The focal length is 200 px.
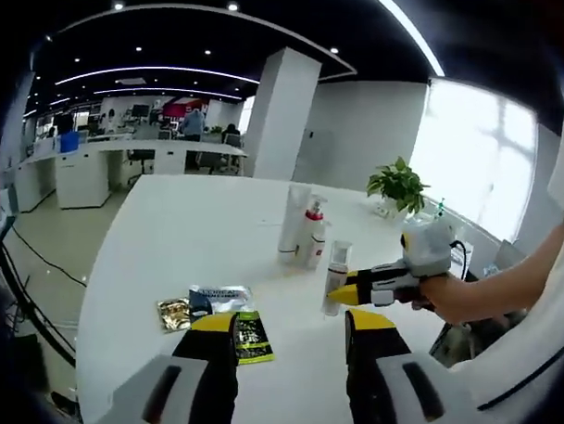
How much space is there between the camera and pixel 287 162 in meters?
3.016

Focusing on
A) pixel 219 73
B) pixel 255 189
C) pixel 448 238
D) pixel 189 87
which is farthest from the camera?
pixel 189 87

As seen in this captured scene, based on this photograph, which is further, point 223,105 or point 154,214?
point 223,105

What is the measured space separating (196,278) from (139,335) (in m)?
0.164

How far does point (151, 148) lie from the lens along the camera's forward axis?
5.883ft

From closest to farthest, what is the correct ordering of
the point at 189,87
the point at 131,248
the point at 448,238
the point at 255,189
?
the point at 448,238
the point at 131,248
the point at 255,189
the point at 189,87

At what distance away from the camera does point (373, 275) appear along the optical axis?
258mm

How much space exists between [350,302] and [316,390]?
0.456ft

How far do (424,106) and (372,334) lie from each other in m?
2.927

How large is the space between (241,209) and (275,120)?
2348 millimetres

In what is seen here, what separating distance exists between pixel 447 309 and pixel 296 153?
304.1 cm

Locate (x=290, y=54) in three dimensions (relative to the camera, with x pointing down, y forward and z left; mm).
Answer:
(-2346, 2210, -95)

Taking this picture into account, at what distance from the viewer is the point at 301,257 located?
1.489 ft

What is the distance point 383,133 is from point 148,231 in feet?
9.547

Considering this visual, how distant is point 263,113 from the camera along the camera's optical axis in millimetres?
2636

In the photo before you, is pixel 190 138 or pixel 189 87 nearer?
pixel 190 138

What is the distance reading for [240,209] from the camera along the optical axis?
0.692 m

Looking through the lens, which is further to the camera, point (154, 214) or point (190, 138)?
point (190, 138)

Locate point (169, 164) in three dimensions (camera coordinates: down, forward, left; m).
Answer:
(-0.563, 1.968, 1.304)

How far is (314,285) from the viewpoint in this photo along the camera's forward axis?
15.60 inches

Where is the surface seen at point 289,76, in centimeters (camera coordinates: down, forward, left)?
(-199.9, 238.9, -8.8)

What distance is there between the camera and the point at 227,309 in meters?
0.285

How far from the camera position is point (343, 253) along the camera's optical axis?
26.8cm
